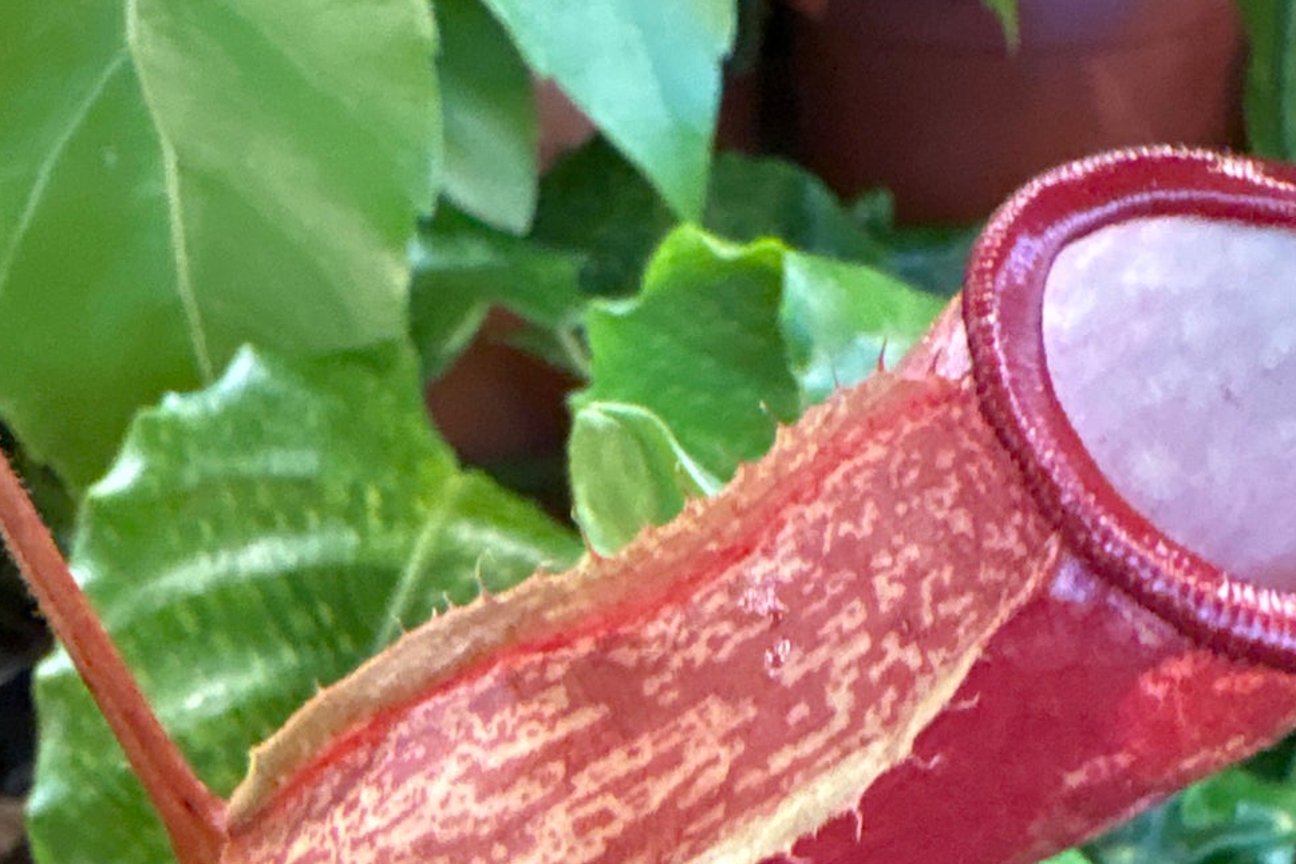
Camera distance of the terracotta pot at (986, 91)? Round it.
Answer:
0.64 metres
